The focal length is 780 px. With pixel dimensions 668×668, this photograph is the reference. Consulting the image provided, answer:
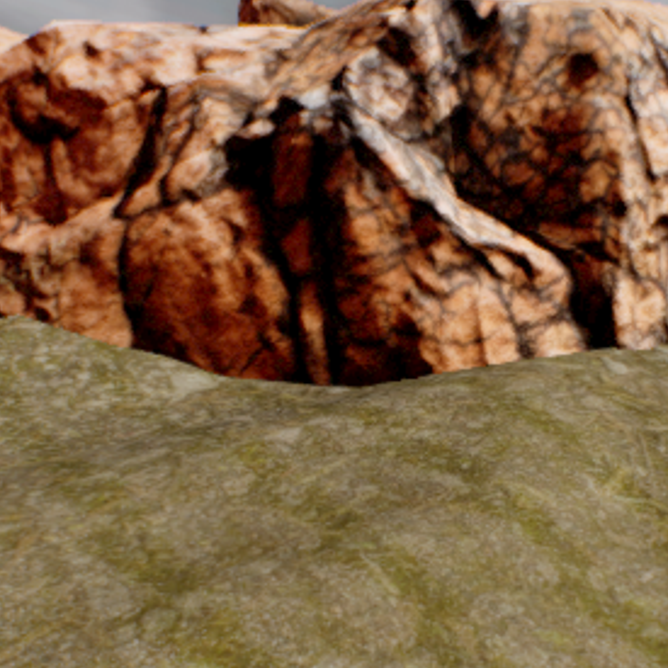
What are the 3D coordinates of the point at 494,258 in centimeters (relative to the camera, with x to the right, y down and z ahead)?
(498, -224, 2379)

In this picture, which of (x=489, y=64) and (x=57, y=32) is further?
(x=57, y=32)

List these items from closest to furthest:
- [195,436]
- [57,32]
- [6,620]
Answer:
[6,620]
[195,436]
[57,32]

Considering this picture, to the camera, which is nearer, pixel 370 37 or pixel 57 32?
pixel 370 37

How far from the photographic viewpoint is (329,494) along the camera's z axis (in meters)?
15.6

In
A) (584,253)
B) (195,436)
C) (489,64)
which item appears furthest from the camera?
(489,64)

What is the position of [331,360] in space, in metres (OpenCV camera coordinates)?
(0.03, 0.94, 25.06)

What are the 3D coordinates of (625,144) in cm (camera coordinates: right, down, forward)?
(930, -594, 2447)

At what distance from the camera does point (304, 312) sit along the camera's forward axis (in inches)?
1004

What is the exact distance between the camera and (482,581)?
1239 cm

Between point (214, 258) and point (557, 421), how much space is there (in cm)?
1320

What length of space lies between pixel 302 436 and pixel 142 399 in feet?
26.0

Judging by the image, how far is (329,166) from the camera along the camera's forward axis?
24.9m

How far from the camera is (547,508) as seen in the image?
14.6 m

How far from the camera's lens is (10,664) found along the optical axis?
1097cm

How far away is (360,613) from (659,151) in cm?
1918

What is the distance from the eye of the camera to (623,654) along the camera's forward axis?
36.2ft

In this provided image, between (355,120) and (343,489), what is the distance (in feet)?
45.2

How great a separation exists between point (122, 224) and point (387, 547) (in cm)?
1829

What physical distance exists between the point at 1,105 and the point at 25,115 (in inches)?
46.2

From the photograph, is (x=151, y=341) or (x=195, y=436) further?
(x=151, y=341)

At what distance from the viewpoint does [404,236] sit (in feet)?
79.6

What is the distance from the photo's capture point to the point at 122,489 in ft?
54.0
